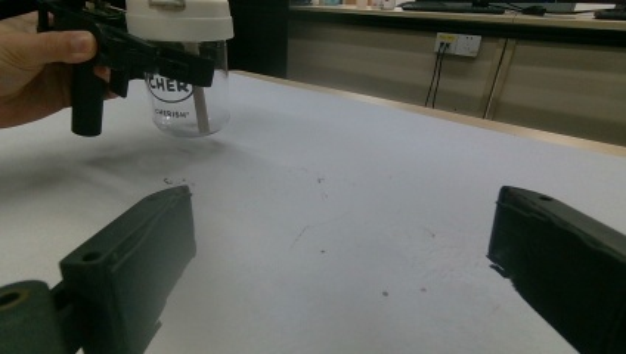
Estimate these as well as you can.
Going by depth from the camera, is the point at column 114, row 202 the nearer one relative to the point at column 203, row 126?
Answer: yep
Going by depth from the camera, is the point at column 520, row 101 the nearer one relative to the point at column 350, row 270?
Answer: nope
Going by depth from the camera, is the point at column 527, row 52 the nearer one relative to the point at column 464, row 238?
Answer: nope
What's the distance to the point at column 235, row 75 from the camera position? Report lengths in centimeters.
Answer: 59.8cm
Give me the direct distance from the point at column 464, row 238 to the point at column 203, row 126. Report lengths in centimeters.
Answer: 23.1cm
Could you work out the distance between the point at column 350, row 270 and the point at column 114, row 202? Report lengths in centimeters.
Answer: 18.8cm
